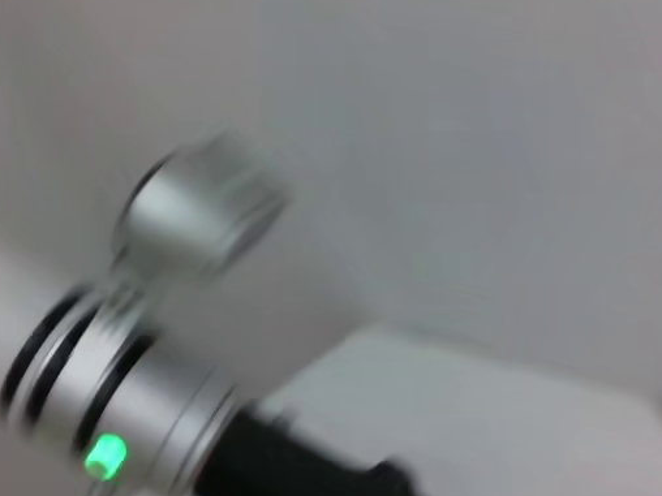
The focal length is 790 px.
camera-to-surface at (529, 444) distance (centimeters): 58.7
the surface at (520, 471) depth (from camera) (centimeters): 56.8
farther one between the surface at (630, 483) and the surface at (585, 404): surface at (585, 404)
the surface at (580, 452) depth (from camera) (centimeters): 55.9
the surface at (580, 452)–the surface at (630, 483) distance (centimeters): 4.8
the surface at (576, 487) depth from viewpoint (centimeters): 53.3
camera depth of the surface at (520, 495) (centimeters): 54.8
